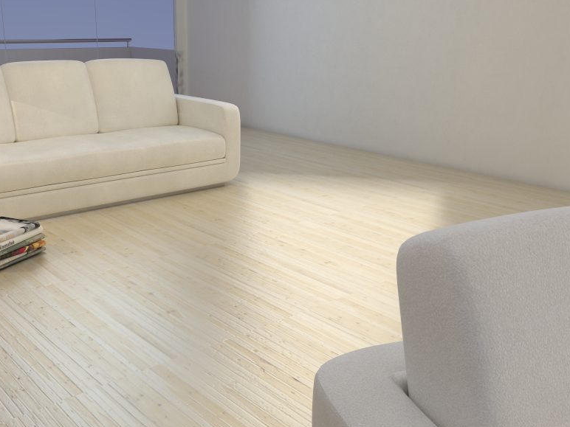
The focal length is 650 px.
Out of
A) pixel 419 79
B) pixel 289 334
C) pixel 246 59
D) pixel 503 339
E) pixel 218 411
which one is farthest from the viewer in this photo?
pixel 246 59

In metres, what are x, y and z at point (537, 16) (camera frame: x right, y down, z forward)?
(1.74, -1.36, 4.61)

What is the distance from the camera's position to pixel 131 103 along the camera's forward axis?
15.0 ft

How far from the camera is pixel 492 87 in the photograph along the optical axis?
4955 mm

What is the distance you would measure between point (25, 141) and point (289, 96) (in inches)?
123

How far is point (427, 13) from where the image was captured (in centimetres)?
524

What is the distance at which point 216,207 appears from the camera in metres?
4.08

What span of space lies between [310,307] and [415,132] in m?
3.19

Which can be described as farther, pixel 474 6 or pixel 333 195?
pixel 474 6

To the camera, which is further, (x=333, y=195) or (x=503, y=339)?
(x=333, y=195)

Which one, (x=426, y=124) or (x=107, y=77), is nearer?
(x=107, y=77)

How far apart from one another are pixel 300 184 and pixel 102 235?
1.65 metres

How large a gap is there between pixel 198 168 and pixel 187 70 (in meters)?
3.76

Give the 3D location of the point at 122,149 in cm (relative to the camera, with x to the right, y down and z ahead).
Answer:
(-100, -40, 398)

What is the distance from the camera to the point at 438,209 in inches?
163

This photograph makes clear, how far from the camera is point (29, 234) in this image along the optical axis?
10.2 feet

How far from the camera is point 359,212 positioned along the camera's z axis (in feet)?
13.3

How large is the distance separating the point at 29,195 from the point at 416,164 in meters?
3.13

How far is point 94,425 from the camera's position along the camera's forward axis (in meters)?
1.87

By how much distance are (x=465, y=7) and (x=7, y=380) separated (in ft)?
13.9

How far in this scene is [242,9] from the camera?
6.88 meters

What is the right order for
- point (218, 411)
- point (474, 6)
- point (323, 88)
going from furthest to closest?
point (323, 88) > point (474, 6) > point (218, 411)

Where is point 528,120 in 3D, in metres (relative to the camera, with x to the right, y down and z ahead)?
(1.75, -0.67, 4.79)
